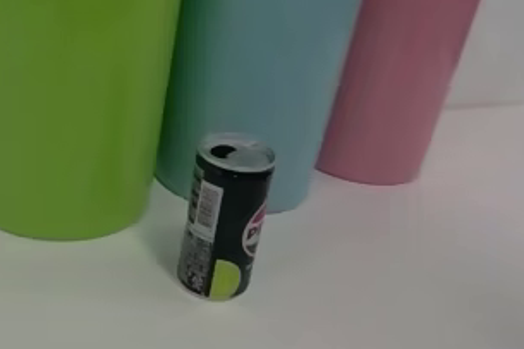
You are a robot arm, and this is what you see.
Prompt: What would a ruler say the can is, lengthwise?
Response: I'd put the can at 11.1 centimetres.

Prompt: What width must the gripper clear to close on the can?
Response: It's about 5.0 centimetres across.

Prompt: depth of the can
Response: Depth: 43.2 centimetres.

Prompt: Say the depth of the green bin.
Response: It's 42.9 centimetres away.

